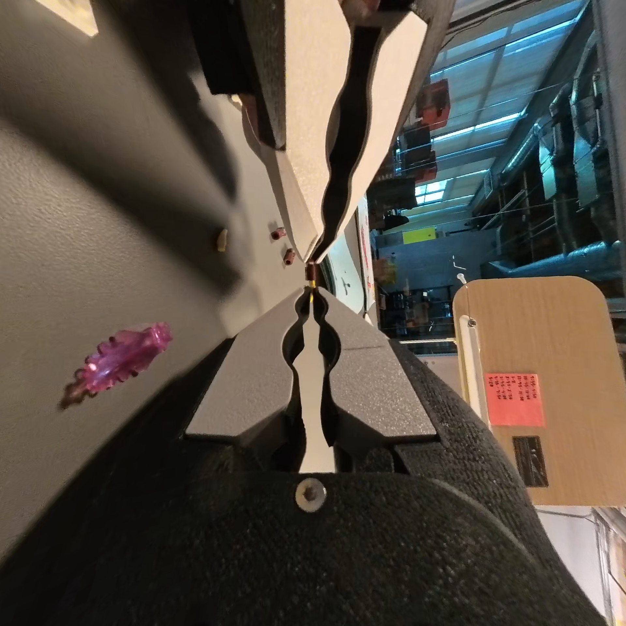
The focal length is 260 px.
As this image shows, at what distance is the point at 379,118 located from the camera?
108mm

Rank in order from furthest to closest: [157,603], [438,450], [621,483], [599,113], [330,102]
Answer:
[599,113] → [621,483] → [330,102] → [438,450] → [157,603]

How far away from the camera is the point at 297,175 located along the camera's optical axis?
101mm

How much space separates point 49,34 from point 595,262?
14.791 ft

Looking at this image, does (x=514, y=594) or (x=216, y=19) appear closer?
(x=514, y=594)

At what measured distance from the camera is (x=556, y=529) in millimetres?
3809

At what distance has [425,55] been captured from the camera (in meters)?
0.104

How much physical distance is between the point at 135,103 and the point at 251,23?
4.7 cm

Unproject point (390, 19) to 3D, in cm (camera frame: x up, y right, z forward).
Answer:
(10.2, 2.7, 9.2)

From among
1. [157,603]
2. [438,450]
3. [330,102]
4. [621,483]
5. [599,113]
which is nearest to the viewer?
[157,603]

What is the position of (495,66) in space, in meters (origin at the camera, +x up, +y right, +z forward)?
(3.248, 2.395, 3.454)

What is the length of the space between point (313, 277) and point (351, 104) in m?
0.080

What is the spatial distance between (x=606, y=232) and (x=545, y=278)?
12.016 feet

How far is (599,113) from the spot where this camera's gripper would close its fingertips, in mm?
4192

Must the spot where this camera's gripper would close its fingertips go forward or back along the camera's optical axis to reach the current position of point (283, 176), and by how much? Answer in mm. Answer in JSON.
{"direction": "back", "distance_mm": 52}

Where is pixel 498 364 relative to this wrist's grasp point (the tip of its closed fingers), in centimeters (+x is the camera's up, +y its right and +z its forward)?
(-9.6, 29.6, 26.5)

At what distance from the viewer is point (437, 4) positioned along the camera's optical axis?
94 mm

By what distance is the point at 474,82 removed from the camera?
367.7 centimetres

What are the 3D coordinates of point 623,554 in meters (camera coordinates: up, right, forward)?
(-2.879, 3.712, 3.136)

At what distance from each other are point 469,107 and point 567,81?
133.1 centimetres

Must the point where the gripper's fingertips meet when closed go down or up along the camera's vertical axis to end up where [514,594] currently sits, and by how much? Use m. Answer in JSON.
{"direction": "down", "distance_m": 0.055}

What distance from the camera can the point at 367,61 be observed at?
0.093 meters

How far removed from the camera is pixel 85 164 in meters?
0.071

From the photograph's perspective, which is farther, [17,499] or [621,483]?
[621,483]

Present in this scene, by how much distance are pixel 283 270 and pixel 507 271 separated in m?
6.103

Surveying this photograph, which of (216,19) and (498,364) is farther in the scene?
(498,364)

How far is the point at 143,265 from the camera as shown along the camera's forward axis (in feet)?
0.275
